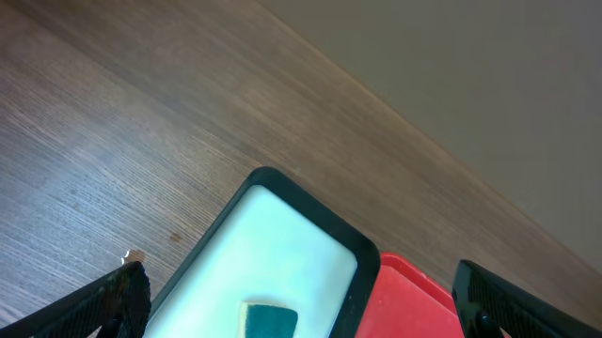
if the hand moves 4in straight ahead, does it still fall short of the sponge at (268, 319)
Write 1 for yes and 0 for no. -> 1
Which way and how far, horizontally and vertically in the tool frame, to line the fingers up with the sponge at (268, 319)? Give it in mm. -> It's 31mm to the left and 185mm down.
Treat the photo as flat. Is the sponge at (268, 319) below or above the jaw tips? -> The sponge at (268, 319) appears below the jaw tips in the photo.
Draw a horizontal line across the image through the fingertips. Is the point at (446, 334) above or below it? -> The point at (446, 334) appears below the fingertips in the image.
